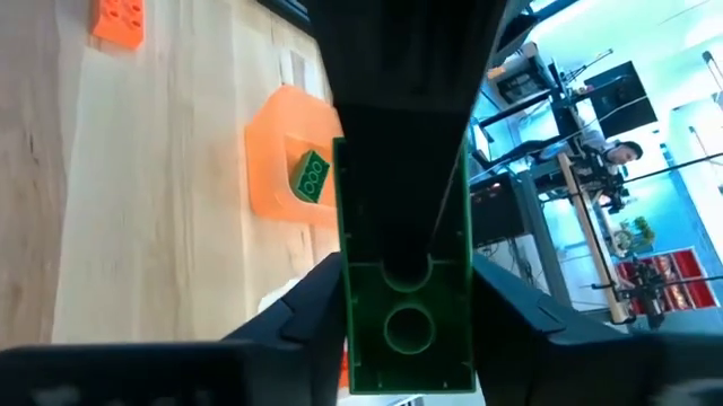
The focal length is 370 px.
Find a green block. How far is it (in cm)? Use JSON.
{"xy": [310, 175], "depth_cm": 41.4}
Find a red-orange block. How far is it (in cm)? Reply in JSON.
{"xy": [119, 18], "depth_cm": 29.4}
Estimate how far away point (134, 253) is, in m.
0.268
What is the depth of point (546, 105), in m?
3.680
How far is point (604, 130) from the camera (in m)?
3.020
